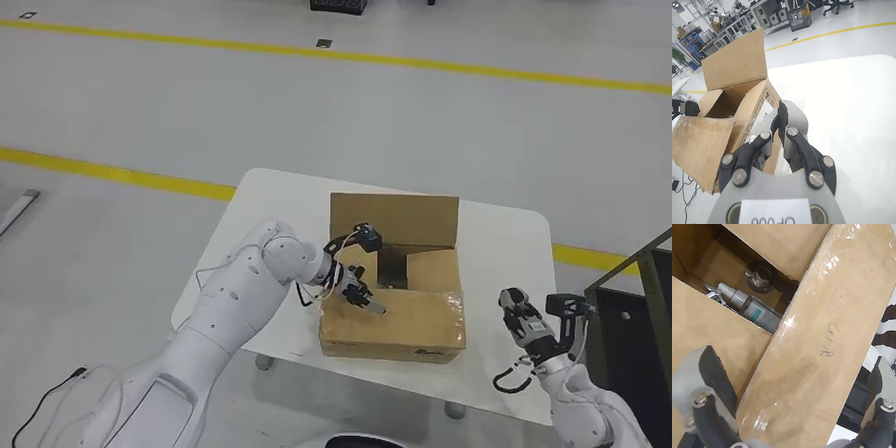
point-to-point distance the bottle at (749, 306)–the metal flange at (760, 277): 6.5 centimeters.
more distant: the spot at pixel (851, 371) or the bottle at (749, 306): The bottle at (749, 306).
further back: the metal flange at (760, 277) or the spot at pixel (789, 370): The metal flange at (760, 277).
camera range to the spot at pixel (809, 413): 15.2 centimeters.
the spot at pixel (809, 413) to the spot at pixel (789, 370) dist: 5.2 centimeters.
